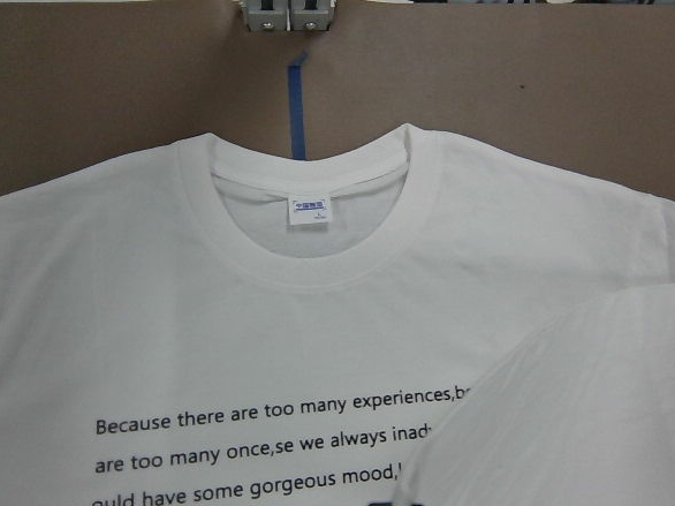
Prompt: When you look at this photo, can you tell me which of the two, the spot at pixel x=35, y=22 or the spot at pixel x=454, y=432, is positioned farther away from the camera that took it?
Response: The spot at pixel x=35, y=22.

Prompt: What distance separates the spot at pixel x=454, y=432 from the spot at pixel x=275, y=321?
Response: 140mm.

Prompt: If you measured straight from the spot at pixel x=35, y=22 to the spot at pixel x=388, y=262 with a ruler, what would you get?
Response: 320mm.

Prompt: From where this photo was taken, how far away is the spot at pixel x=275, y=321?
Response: 366mm.

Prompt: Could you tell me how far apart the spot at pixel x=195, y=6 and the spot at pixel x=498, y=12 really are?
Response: 249mm.

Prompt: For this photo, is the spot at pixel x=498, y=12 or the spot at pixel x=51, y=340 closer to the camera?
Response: The spot at pixel x=51, y=340.

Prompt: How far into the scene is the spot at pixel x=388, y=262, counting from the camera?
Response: 384mm.

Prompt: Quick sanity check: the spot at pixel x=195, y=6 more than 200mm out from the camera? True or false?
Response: True.

